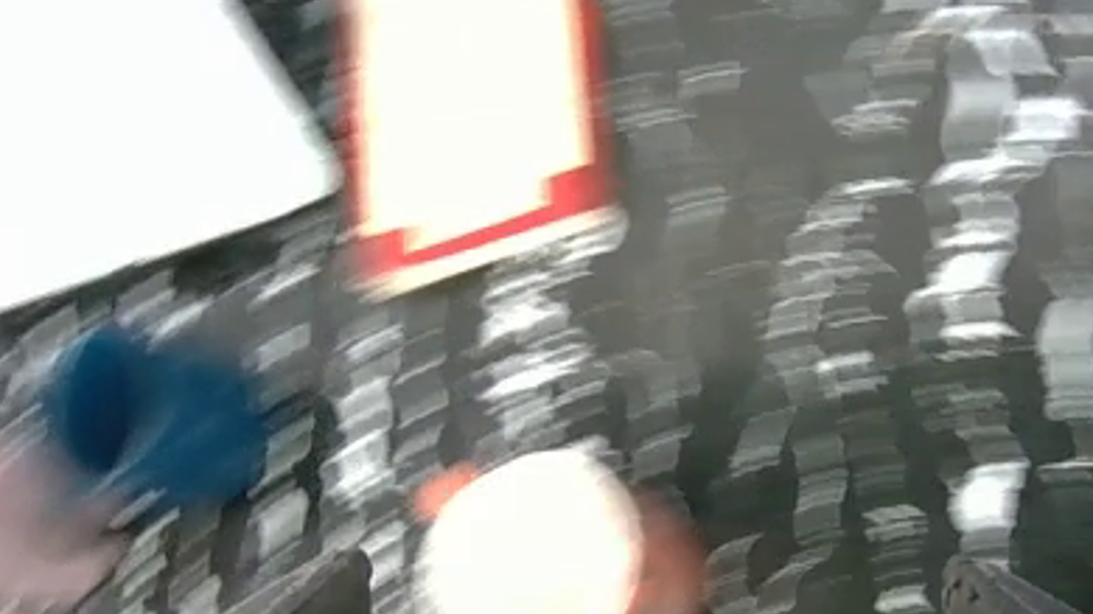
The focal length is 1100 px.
> Before the grasp: does the dark blue cup at <155, 421> fit within a 50 millimetres grip aperture?
A) Yes
B) No
B) No
> what depth is the mauve cup at <553, 576> at
A) 1127 millimetres
B) 422 millimetres
C) 690 millimetres
B) 422 millimetres
> Find the distance between the dark blue cup at <155, 421> and the camera.
A) 595 millimetres
B) 387 millimetres
C) 915 millimetres
D) 1407 millimetres
A) 595 millimetres
